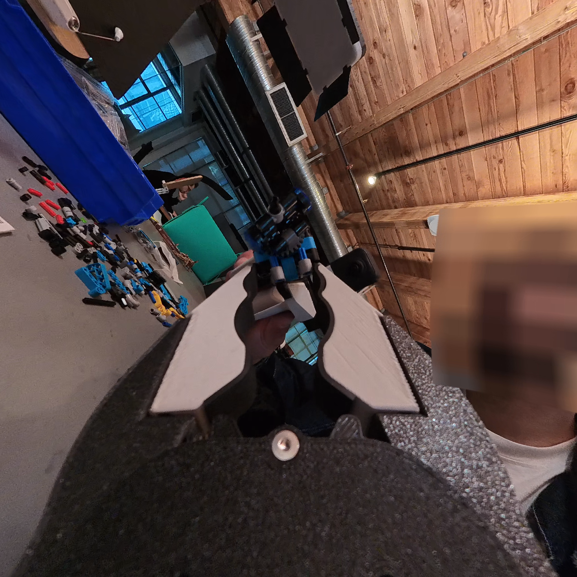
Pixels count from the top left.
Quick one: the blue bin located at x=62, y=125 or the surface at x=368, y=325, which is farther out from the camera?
the blue bin located at x=62, y=125
